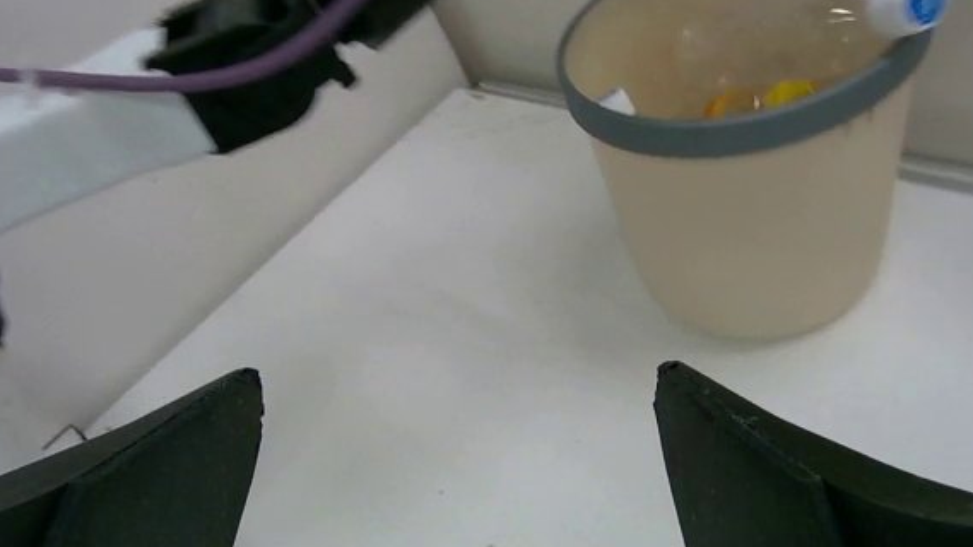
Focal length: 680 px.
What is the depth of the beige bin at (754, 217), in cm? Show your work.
True size ≈ 19.8 cm
Edge pixels: (587, 131), (903, 131)
Size in the image = 903 - 587 = 316 px
Distance from the camera = focal length × true size / size in the image = 680 × 19.8 / 316 = 42.6 cm
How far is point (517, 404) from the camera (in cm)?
60.9
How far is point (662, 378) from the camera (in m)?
0.145
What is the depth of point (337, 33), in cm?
32.2
